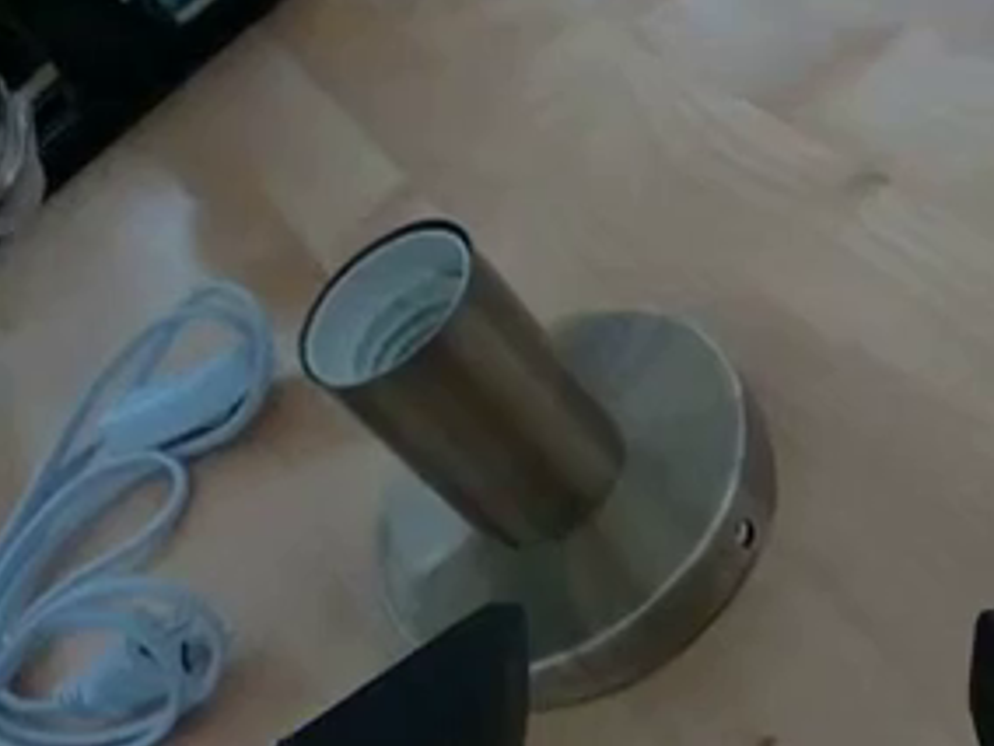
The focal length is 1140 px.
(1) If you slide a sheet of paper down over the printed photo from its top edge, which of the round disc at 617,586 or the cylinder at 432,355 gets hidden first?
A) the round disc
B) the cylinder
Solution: B) the cylinder
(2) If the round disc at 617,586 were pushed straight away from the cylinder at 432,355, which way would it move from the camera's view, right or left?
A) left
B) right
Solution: B) right
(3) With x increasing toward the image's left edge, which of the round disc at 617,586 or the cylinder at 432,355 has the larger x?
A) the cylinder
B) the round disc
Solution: A) the cylinder
